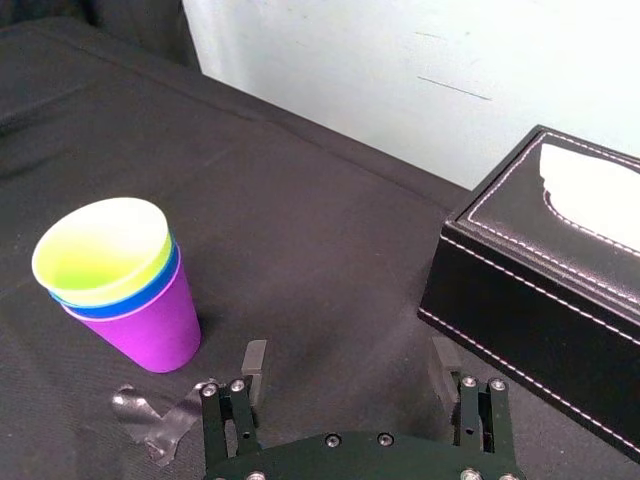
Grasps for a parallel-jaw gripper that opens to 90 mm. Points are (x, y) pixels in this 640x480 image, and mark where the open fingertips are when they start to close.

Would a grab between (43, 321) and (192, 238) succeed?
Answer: Yes

